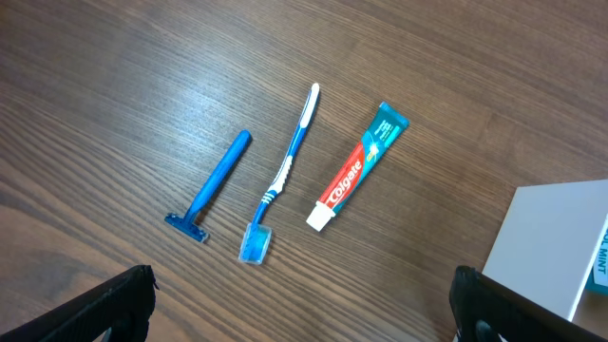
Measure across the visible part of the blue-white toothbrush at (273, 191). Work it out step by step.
Real size ≈ 18.4 cm
Edges: (248, 262), (312, 85)
Size in the image = √((312 − 248)² + (262 − 85)²) = 188 px
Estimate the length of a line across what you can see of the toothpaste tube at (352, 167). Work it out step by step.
Real size ≈ 14.3 cm
Edges: (308, 224), (396, 112)
Size in the image = √((396 − 308)² + (224 − 112)²) = 142 px
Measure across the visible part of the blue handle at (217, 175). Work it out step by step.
Real size ≈ 10.3 cm
Edges: (186, 222), (248, 131)
Size in the image = √((248 − 186)² + (222 − 131)²) = 110 px
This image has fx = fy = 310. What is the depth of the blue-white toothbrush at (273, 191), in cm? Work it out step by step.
Distance from the camera = focal length × real size / size in the image = 310 × 18.4 / 188 = 30.3 cm
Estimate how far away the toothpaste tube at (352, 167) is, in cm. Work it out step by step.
Distance from the camera = focal length × real size / size in the image = 310 × 14.3 / 142 = 31.2 cm
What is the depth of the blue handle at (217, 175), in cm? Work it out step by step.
Distance from the camera = focal length × real size / size in the image = 310 × 10.3 / 110 = 29.0 cm
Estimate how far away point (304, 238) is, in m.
0.30
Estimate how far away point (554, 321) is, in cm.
6.1
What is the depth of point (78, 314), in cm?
6.5
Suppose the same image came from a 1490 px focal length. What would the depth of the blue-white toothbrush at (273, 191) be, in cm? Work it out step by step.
Distance from the camera = focal length × real size / size in the image = 1490 × 18.4 / 188 = 145.8 cm
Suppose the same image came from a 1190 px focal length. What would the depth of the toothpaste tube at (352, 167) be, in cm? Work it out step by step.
Distance from the camera = focal length × real size / size in the image = 1190 × 14.3 / 142 = 119.8 cm
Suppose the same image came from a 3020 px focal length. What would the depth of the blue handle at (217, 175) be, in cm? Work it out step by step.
Distance from the camera = focal length × real size / size in the image = 3020 × 10.3 / 110 = 282.8 cm
